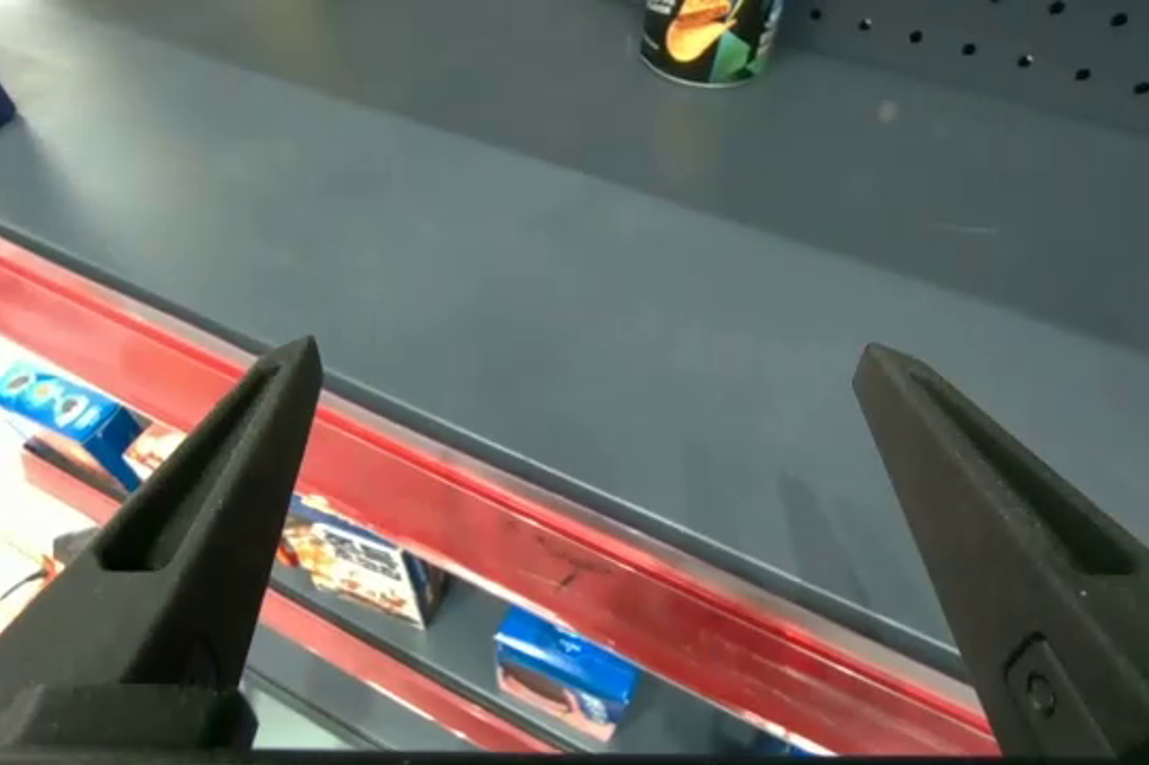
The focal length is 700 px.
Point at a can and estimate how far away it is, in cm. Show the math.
Pixel: (705, 35)
Endpoints: (643, 42), (772, 42)
Apparent span = 772 − 643 = 129 px
True span ≈ 6.1 cm
Depth = focal length × true span ÷ apparent span = 700 × 6.1 ÷ 129 = 33.1 cm
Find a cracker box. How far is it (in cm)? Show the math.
Pixel: (558, 672)
Endpoints: (496, 639), (625, 706)
Apparent span = √((625 − 496)² + (706 − 639)²) = 145 px
True span ≈ 9.4 cm
Depth = focal length × true span ÷ apparent span = 700 × 9.4 ÷ 145 = 45.4 cm
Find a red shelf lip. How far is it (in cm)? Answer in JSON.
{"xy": [752, 652], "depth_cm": 19.2}
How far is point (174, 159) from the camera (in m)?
0.287
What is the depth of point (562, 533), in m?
0.203
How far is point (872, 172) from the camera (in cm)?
29.3
